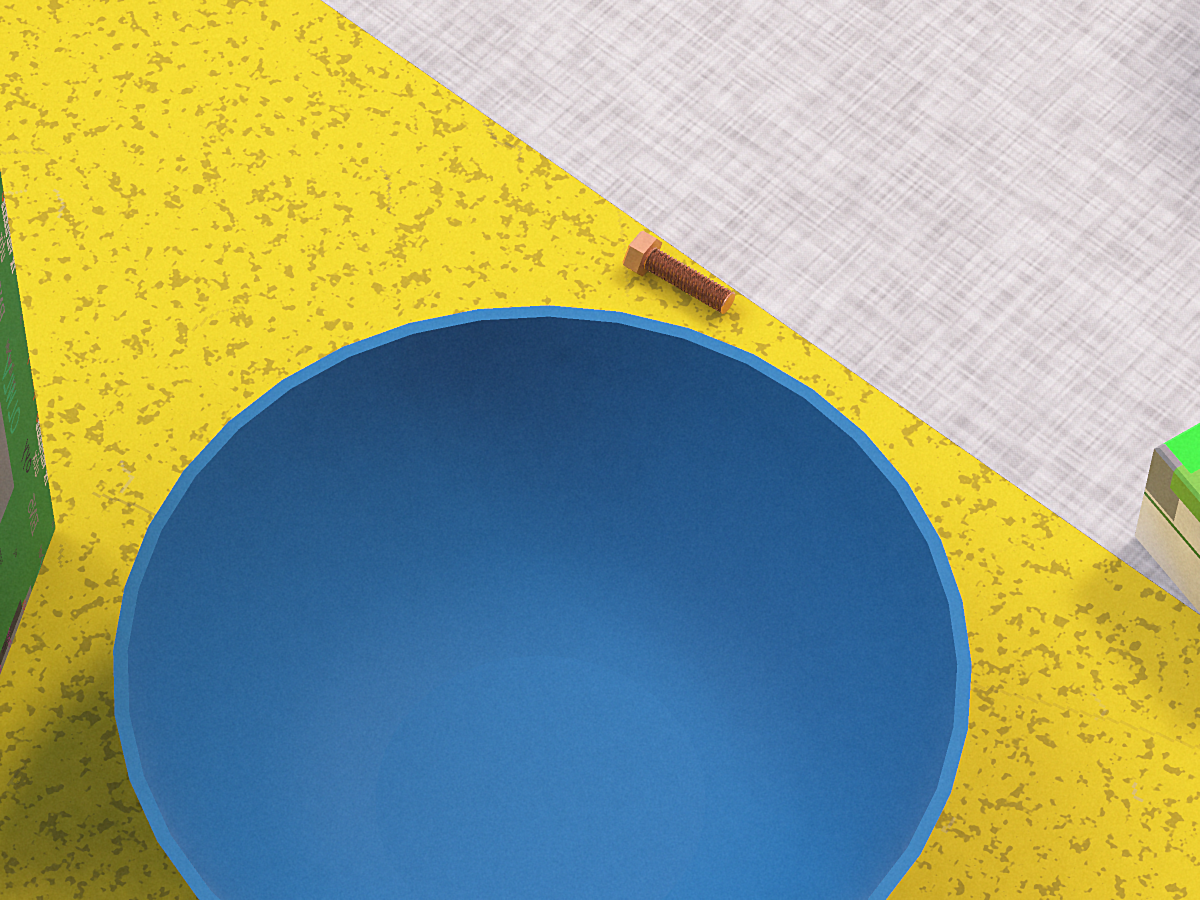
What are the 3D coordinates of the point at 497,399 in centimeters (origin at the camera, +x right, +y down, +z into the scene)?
(-2.3, -1.1, 99.2)

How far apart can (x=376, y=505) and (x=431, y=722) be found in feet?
0.162

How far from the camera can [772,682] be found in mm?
988

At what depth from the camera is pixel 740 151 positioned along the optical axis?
108.4 cm

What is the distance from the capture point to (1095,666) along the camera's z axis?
3.306 feet

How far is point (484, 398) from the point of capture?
3.253 feet

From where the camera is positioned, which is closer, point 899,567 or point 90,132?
point 899,567

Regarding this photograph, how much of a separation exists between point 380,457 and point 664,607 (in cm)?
7.2

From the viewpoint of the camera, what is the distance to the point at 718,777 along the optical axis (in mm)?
985

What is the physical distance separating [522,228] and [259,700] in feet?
0.501

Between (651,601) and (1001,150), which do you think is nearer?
(651,601)

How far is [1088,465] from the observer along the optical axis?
1.037 meters

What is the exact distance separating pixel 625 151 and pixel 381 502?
0.133 m

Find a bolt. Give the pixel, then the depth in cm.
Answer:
[675,272], 105.6 cm

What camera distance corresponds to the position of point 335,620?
39.07 inches

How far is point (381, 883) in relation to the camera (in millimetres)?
969

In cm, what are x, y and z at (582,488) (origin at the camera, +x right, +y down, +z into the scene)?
(-0.4, 0.9, 100.2)
